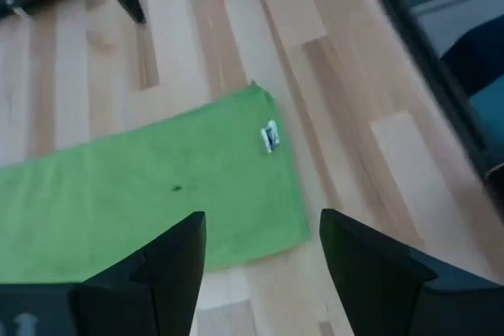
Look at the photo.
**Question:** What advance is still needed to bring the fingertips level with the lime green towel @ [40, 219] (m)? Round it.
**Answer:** Around 0.17 meters forward.

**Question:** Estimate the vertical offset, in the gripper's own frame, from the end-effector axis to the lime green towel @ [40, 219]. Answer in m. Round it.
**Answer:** Move 0.10 meters down.

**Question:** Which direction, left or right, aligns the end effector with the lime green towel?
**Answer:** For the lime green towel, it's left.

